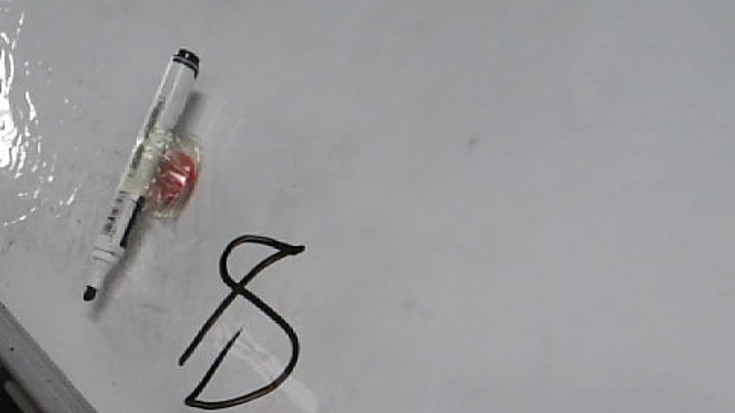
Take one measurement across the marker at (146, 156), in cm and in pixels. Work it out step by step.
True span: about 13.6 cm
Edge pixels: (87, 299), (190, 52)
Span in the image = sqrt((190 - 87)^2 + (299 - 52)^2) = 268 px
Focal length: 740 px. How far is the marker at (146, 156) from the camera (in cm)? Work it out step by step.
Depth = focal length * true span / span in the image = 740 * 13.6 / 268 = 37.6 cm
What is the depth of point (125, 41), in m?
0.450
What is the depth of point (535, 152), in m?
0.307
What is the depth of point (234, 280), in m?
0.353
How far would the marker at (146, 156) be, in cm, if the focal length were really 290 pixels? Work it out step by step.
Depth = focal length * true span / span in the image = 290 * 13.6 / 268 = 14.7 cm
